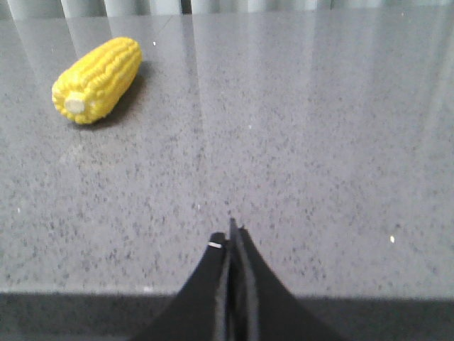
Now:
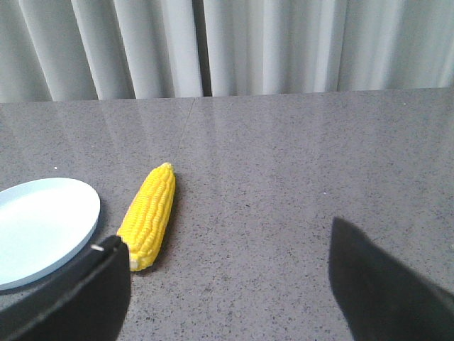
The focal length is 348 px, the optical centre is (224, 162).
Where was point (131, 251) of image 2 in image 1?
[75, 89]
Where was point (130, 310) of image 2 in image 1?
[72, 156]
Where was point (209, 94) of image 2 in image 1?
[189, 12]
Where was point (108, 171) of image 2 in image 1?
[65, 61]
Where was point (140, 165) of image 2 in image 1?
hidden
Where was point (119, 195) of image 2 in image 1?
hidden
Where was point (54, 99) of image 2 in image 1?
[14, 18]
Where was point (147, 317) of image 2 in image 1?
[93, 161]
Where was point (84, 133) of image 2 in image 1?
[44, 37]
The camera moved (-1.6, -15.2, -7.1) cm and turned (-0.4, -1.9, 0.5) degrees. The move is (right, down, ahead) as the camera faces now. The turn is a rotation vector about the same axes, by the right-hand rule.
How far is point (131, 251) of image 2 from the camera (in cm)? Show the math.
Match in image 1: (75, 89)
Lens distortion: small
With the camera's turn undone = (75, 89) rotated by (0.4, 1.9, -0.5) degrees = (88, 89)
Disparity in y = 89 − 251 = -162 px
Pixels from centre = 89 − 162 = -73 px
Depth = (focal length × move down − pixels from centre × move ahead) / disparity = (348 × (-15.2) − (-73) × (-7.1)) / (-162) = (-5289.6 − 518.3) / (-162) = -5807.9 / (-162) = 35.9 cm
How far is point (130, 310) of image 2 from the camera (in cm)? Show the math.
Match in image 1: (72, 156)
Lens distortion: small
With the camera's turn undone = (72, 156) rotated by (0.4, 1.9, -0.5) degrees = (85, 155)
Disparity in y = 155 − 310 = -155 px
Pixels from centre = 155 − 162 = -7 px
Depth = (focal length × move down − pixels from centre × move ahead) / disparity = (348 × (-15.2) − (-7) × (-7.1)) / (-155) = (-5289.6 − 49.7) / (-155) = -5339.3 / (-155) = 34.4 cm
